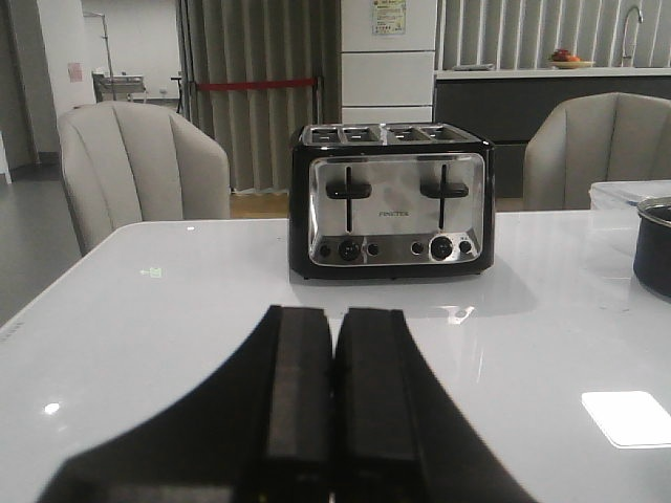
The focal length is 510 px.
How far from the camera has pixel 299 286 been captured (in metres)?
0.649

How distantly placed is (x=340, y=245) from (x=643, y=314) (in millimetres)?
345

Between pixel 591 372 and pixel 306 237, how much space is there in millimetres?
337

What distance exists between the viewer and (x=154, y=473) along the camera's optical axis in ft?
0.198

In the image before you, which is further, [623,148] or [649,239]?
[623,148]

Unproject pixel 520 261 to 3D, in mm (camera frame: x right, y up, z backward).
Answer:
(257, -47, -721)

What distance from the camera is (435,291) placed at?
0.629m

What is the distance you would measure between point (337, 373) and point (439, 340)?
44.6 cm

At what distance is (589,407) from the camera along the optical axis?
41.8cm

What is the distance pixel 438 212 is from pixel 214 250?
34.7 cm

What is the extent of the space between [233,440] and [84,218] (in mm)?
1388

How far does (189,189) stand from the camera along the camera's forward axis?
5.165 ft

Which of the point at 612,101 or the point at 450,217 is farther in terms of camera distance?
the point at 612,101

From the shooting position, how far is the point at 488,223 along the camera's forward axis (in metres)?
0.641

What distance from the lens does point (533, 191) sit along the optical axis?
166.4cm

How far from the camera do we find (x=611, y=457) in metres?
0.365

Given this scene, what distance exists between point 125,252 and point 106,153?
0.746 m

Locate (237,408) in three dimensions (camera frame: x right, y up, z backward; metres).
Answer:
(-0.015, -0.027, -0.077)

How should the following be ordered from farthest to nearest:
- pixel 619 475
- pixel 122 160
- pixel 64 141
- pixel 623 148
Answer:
pixel 623 148 → pixel 122 160 → pixel 64 141 → pixel 619 475

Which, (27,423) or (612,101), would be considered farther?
(612,101)

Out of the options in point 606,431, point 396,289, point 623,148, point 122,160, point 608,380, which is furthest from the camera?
point 623,148

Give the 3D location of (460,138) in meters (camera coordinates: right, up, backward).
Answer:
(0.157, 0.113, -0.652)

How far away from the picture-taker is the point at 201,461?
0.208 feet
